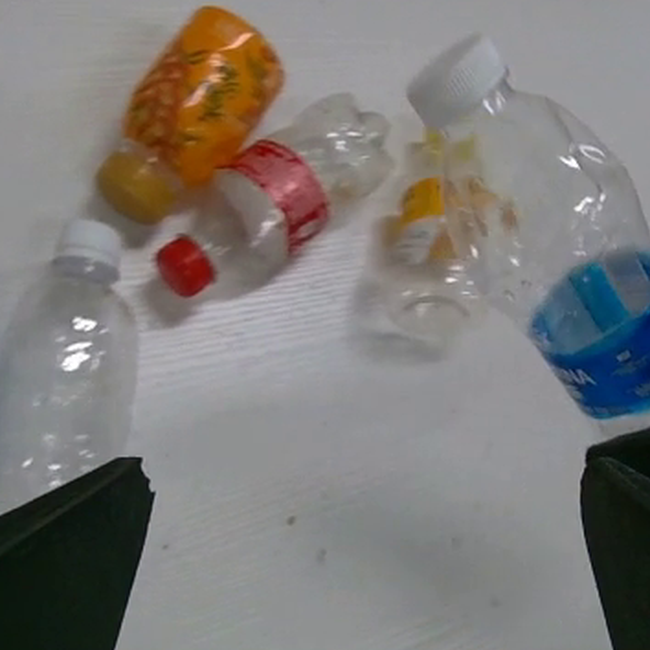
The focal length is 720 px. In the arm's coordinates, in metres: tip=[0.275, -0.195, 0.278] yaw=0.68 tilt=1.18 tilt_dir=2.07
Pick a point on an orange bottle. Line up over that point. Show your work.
Orange bottle: pixel (193, 98)
Spot straight below the gripper: (182, 536)
Error right in the image ≈ -0.019 m
Error up in the image ≈ 0.220 m
Image right, in the arm's axes = (cos(yaw), sin(yaw)) = (cos(0.68), sin(0.68)) = (0.778, 0.629)
Image up, in the arm's axes = (-sin(yaw), cos(yaw)) = (-0.629, 0.778)
Move = error right · image right + error up · image up = -0.019 · (0.778, 0.629) + 0.220 · (-0.629, 0.778) = (-0.153, 0.159) m
Goal = tip + move = (0.275, -0.195) + (-0.153, 0.159) = (0.122, -0.036) m
Length of the move = √((-0.153)² + 0.159²) = 0.221 m
Already lined up (within 0.02 m)? 0.221 ≥ 0.02, so no
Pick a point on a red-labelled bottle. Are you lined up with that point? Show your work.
Red-labelled bottle: pixel (272, 201)
Spot straight below the gripper: (182, 536)
Error right in the image ≈ 0.027 m
Error up in the image ≈ 0.173 m
Image right, in the arm's axes = (cos(yaw), sin(yaw)) = (cos(0.68), sin(0.68)) = (0.778, 0.629)
Image up, in the arm's axes = (-sin(yaw), cos(yaw)) = (-0.629, 0.778)
Move = error right · image right + error up · image up = 0.027 · (0.778, 0.629) + 0.173 · (-0.629, 0.778) = (-0.088, 0.152) m
Goal = tip + move = (0.275, -0.195) + (-0.088, 0.152) = (0.187, -0.043) m
Length of the move = √((-0.088)² + 0.152²) = 0.176 m
Lined up (within 0.02 m)? 0.176 ≥ 0.02, so no
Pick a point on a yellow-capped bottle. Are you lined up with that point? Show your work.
Yellow-capped bottle: pixel (423, 265)
Spot straight below the gripper: (182, 536)
Error right in the image ≈ 0.144 m
Error up in the image ≈ 0.180 m
Image right, in the arm's axes = (cos(yaw), sin(yaw)) = (cos(0.68), sin(0.68)) = (0.778, 0.629)
Image up, in the arm's axes = (-sin(yaw), cos(yaw)) = (-0.629, 0.778)
Move = error right · image right + error up · image up = 0.144 · (0.778, 0.629) + 0.180 · (-0.629, 0.778) = (-0.001, 0.231) m
Goal = tip + move = (0.275, -0.195) + (-0.001, 0.231) = (0.274, 0.036) m
Length of the move = √((-0.001)² + 0.231²) = 0.231 m
Lined up (within 0.02 m)? 0.231 ≥ 0.02, so no
